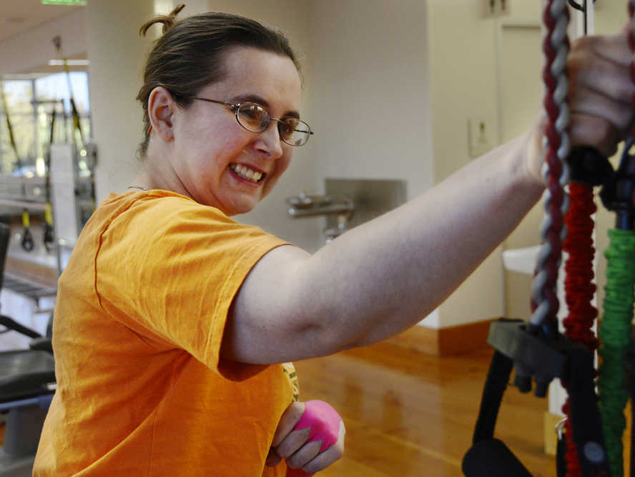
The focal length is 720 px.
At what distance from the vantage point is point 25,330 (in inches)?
124

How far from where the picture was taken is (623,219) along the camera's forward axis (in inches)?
16.2

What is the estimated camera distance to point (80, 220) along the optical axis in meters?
5.55

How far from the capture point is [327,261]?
1.73 feet

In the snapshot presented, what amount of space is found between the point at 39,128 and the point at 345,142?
6120 mm

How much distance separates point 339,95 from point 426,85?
881 mm

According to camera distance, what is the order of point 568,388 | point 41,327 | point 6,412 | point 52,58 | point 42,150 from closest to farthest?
point 568,388 < point 6,412 < point 41,327 < point 52,58 < point 42,150

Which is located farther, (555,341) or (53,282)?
(53,282)

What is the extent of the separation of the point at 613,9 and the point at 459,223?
2225mm

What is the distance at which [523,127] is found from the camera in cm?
458

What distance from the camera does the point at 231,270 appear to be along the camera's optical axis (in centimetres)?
58

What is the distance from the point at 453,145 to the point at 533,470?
2.18 m

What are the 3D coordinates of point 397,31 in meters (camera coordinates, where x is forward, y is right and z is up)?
(4.40, 0.49, 1.27)

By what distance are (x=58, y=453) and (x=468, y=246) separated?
627mm

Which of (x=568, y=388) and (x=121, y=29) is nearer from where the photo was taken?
(x=568, y=388)

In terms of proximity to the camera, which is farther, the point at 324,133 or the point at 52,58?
the point at 52,58

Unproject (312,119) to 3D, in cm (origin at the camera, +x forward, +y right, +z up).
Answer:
(522, -4, 86)

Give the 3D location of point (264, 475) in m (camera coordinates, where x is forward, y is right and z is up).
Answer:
(0.97, -0.07, -0.32)

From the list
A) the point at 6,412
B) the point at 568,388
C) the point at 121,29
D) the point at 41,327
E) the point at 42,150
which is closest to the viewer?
the point at 568,388

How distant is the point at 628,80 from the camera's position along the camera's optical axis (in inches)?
15.1

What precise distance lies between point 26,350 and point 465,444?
1.96m

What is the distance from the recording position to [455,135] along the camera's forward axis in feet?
14.2

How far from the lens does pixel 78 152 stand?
5.77 meters
